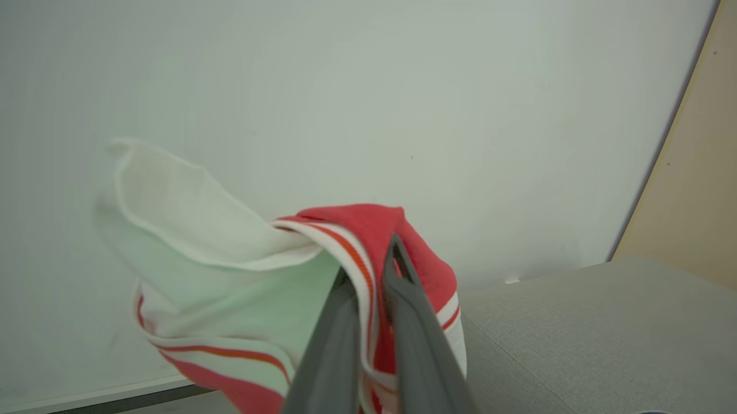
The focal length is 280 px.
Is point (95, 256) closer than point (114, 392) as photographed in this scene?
Yes

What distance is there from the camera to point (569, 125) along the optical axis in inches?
36.16

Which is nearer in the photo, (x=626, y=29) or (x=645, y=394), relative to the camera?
(x=645, y=394)

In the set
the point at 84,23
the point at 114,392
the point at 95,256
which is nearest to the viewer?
the point at 84,23

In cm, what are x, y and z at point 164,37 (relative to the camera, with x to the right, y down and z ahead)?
(-30.6, -27.4, 40.1)

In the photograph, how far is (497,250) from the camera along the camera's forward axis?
986 millimetres

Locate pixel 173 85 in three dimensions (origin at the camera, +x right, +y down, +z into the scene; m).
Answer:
(-0.307, -0.210, 0.427)

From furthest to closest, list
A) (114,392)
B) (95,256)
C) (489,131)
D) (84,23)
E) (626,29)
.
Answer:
(626,29) → (489,131) → (114,392) → (95,256) → (84,23)

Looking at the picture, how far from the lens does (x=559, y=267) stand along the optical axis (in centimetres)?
125.6

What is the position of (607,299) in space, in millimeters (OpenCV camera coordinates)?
(537, 181, 608)

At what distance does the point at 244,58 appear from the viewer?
45.7 cm

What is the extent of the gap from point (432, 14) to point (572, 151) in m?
0.741

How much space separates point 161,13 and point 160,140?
186mm

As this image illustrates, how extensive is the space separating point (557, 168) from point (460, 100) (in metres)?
0.536

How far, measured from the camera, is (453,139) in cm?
71.8

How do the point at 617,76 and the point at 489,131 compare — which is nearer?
the point at 489,131

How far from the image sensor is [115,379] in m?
0.540

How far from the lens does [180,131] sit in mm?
453

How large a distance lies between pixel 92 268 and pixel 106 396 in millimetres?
293

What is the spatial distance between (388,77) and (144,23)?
1.365 ft

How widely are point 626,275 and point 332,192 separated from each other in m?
0.798

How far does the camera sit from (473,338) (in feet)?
1.763

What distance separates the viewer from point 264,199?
1.820 feet
